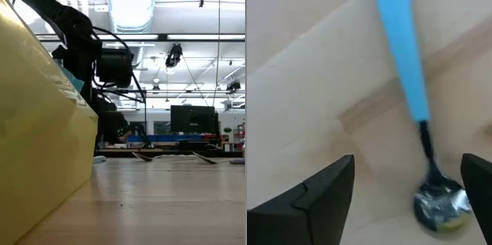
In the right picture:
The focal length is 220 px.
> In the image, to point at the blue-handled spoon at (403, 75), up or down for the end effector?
Up.
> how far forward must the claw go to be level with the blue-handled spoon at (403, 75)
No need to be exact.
8 millimeters.
